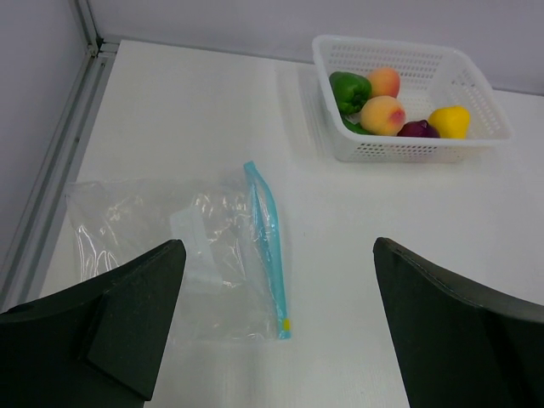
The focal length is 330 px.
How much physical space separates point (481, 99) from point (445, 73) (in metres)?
0.109

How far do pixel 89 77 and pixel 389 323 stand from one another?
0.700m

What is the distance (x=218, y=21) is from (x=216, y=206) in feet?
1.338

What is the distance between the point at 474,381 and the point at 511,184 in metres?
0.728

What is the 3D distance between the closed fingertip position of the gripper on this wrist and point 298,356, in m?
0.331

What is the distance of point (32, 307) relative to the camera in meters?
0.076

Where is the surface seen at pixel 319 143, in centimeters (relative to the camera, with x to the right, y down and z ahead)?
(8.0, -11.5, 62.4)

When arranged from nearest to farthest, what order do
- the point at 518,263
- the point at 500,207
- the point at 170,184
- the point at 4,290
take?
the point at 4,290
the point at 170,184
the point at 518,263
the point at 500,207

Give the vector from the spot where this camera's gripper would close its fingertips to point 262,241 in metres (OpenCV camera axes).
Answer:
(-0.022, 0.036, 0.345)

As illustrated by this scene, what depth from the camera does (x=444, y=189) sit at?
621 millimetres

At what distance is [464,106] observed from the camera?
2.211 ft

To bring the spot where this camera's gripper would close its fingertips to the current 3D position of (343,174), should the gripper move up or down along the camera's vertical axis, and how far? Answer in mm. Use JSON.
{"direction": "up", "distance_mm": 73}

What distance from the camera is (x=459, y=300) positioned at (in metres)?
0.080

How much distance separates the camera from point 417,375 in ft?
0.340

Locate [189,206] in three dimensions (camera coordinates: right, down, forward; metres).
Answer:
(-0.133, 0.002, 0.510)

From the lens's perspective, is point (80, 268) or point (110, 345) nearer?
point (110, 345)

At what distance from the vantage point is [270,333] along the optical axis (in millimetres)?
436

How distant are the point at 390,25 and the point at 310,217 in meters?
0.465

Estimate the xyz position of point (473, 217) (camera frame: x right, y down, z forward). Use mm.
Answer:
(357, 23, 598)

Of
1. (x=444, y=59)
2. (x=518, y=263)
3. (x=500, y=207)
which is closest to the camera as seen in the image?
(x=518, y=263)

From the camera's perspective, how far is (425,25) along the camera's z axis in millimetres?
695

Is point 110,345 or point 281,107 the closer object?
point 110,345

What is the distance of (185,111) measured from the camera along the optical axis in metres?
0.607

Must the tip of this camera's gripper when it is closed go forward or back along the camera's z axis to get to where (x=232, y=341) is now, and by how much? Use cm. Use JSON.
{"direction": "forward", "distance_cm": 27.4}

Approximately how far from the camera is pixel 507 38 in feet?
2.396

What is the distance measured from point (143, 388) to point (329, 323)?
38.3cm

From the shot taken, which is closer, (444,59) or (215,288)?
(215,288)
